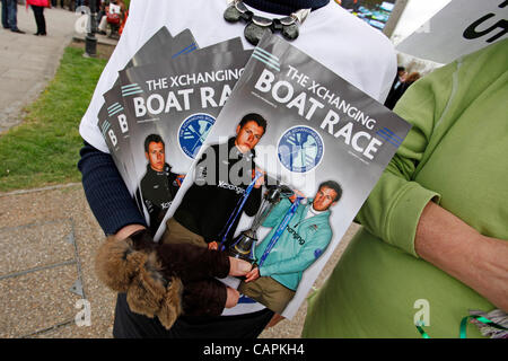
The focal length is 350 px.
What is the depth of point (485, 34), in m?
0.492
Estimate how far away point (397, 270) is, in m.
0.526
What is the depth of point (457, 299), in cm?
48.5
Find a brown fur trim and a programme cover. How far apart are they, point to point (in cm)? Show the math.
Brown fur trim: pixel (147, 288), depth: about 41.7 cm
Programme cover: pixel (303, 160), depth: about 44.5 cm
Offset across the image: about 24.5 cm
Depth offset = 44.5 - 41.7 = 2.8 cm
Straight-line distance = sqrt(offset across the image^2 + depth offset^2) = sqrt(24.5^2 + 2.8^2) = 24.7 cm
